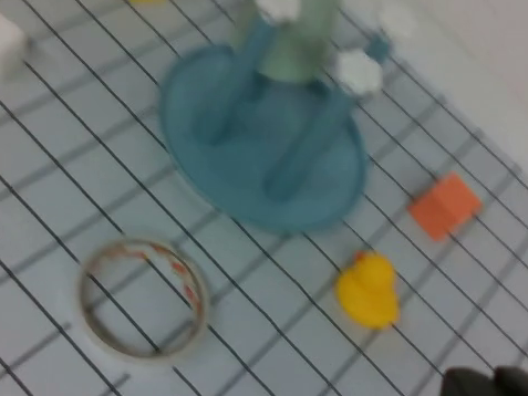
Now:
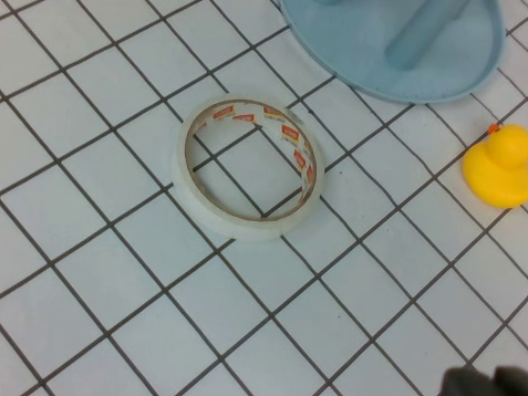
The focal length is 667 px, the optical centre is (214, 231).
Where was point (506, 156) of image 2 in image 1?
[372, 282]
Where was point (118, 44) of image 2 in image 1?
[16, 192]
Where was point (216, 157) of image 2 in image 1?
[110, 294]
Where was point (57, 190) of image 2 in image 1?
out of view
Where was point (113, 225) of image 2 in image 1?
[11, 370]
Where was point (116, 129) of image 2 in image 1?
[15, 275]
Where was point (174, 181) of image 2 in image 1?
[70, 322]
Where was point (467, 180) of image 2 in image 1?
[342, 304]
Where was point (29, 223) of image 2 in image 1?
out of view
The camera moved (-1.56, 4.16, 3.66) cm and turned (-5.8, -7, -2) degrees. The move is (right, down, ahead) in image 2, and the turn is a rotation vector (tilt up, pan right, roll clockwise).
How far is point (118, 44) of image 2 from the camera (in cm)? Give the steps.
Same point in image 1: (16, 192)
Lens distortion: small
With the camera's turn undone = (16, 192) rotated by (5.8, 7, 2) degrees = (103, 120)
Parallax in y = 120 − 44 = 76 px
Pixels from centre = 120 − 231 = -111 px
Depth = (focal length × move down − pixels from centre × move ahead) / parallax = (667 × 4.16 − (-111) × 3.66) / 76 = (2774.72 − (-406.26)) / 76 = 3180.98 / 76 = 41.9 cm
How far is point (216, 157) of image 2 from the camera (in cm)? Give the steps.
Same point in image 1: (110, 294)
Lens distortion: small
With the camera's turn undone = (110, 294) rotated by (5.8, 7, 2) degrees = (192, 224)
Parallax in y = 224 − 157 = 67 px
Pixels from centre = 224 − 231 = -7 px
Depth = (focal length × move down − pixels from centre × move ahead) / parallax = (667 × 4.16 − (-7) × 3.66) / 67 = (2774.72 − (-25.62)) / 67 = 2800.34 / 67 = 41.8 cm
